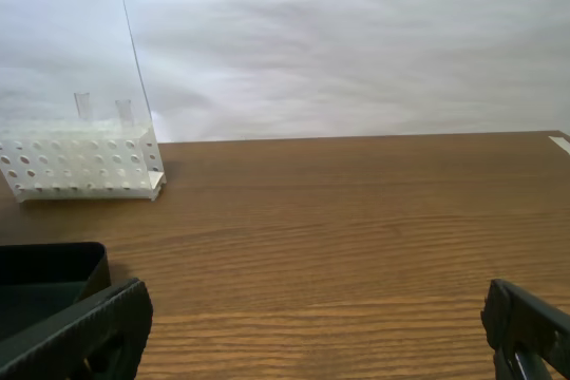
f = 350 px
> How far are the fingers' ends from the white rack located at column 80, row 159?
44.1 centimeters
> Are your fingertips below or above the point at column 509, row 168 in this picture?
below
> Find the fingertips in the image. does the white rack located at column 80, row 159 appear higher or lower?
higher
